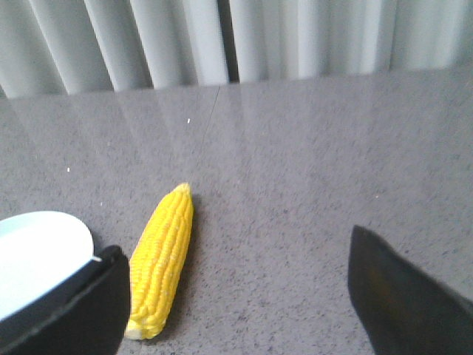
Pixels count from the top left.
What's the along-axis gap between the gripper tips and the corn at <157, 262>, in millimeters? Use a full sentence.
The along-axis distance from the fingertips to the corn at <157, 262> works out to 171mm.
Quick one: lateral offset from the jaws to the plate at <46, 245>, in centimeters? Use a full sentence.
For the fingers to line up with the plate at <46, 245>, the hand should shift 21.4cm left.
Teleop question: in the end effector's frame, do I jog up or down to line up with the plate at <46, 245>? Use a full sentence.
In the tool frame, pointing straight at the plate at <46, 245> requires the gripper to move down.
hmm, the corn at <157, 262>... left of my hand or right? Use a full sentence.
The lateral correction needed for the corn at <157, 262> is to the left.
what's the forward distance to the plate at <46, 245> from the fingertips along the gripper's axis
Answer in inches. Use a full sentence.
Projected onto the approach axis, the distance from the fingertips to the plate at <46, 245> comes to 10.0in.
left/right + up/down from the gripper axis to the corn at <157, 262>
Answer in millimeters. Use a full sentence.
To line the gripper up with the corn at <157, 262> in its own frame, it should move 72mm left and 117mm down.
